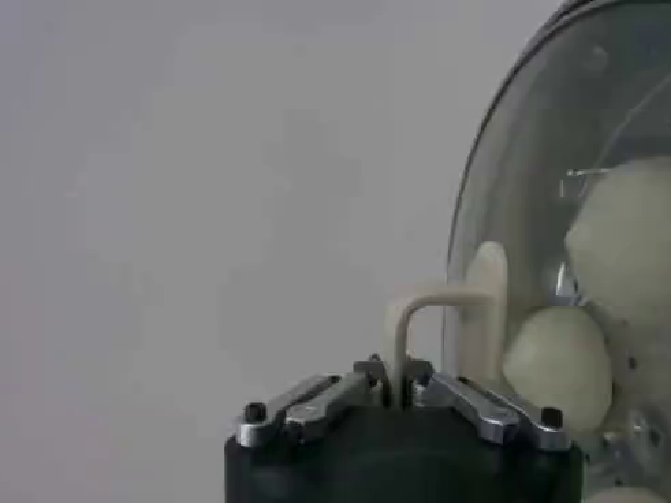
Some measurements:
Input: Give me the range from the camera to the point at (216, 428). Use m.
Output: I'd say 0.551 m.
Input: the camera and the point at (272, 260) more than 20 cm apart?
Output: Yes.
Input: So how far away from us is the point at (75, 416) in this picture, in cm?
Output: About 54.8 cm.
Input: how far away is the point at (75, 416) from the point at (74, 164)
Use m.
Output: Best guess: 0.291 m.
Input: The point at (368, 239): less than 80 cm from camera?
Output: Yes.
